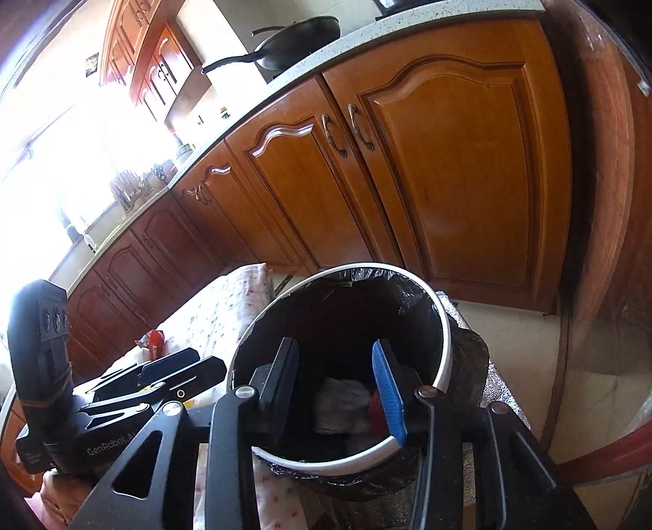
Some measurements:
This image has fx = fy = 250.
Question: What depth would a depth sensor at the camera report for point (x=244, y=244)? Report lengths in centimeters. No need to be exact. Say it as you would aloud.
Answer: one hundred twenty-seven centimetres

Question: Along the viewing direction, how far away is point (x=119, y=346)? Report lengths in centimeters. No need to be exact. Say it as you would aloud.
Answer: one hundred eighteen centimetres

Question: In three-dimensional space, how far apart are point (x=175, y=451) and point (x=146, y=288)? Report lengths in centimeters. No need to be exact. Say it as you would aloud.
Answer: one hundred sixty-nine centimetres

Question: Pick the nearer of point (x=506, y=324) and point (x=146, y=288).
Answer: point (x=506, y=324)

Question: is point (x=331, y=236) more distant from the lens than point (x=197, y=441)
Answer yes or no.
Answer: yes

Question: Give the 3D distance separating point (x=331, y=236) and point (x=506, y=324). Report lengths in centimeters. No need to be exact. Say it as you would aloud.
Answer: sixty-three centimetres

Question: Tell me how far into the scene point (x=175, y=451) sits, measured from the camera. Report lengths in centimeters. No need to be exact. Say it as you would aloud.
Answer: five centimetres

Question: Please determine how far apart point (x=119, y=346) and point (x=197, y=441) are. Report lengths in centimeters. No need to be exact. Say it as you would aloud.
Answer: one hundred eighty centimetres

